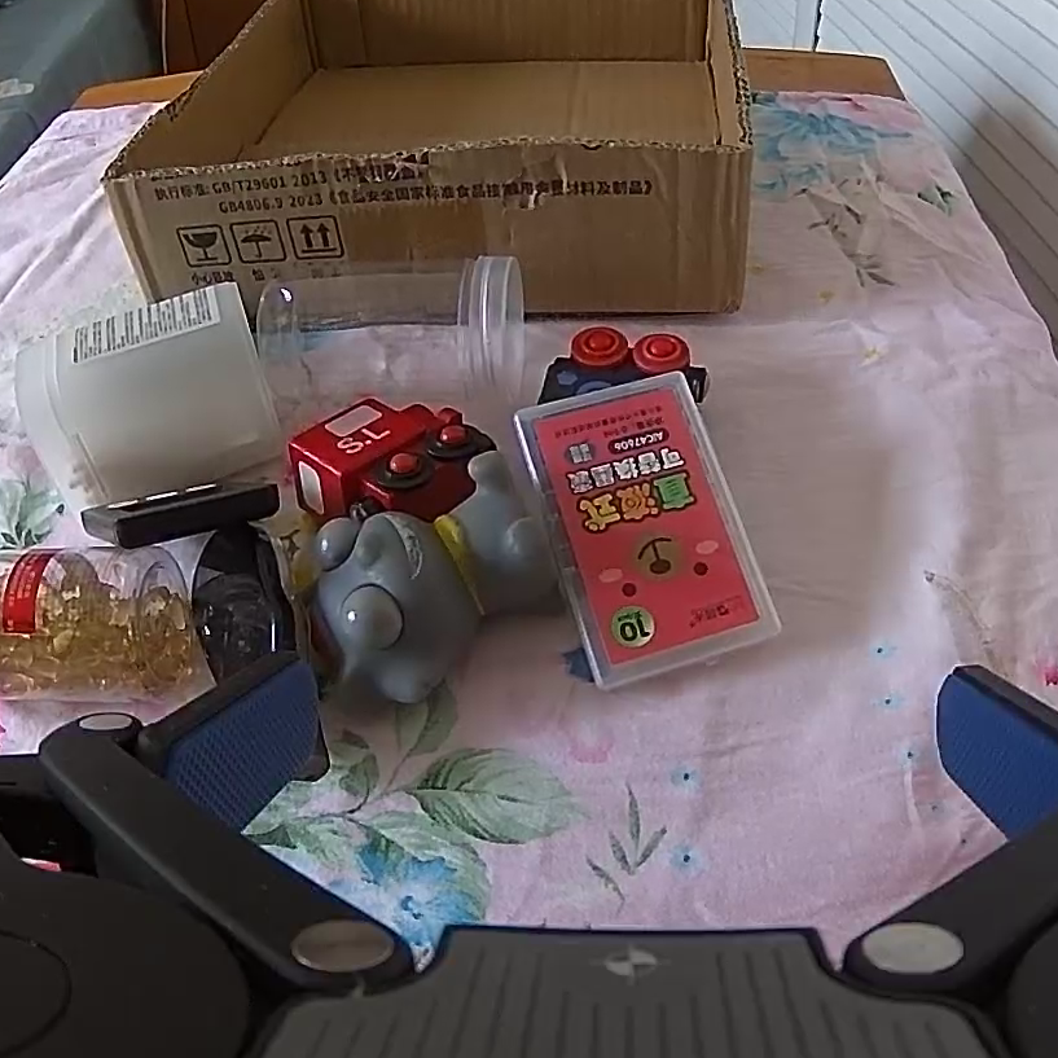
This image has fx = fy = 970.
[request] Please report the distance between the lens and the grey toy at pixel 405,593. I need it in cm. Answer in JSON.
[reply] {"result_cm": 25.0}
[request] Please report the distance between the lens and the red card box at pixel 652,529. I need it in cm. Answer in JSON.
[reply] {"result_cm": 28.3}
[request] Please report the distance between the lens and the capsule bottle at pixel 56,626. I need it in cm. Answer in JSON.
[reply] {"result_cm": 23.6}
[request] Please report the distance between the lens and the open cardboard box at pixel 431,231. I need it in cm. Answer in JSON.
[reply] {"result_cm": 35.3}
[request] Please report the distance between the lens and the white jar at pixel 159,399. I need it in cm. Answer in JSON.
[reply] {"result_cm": 28.9}
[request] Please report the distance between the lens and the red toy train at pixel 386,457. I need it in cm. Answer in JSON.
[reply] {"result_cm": 29.6}
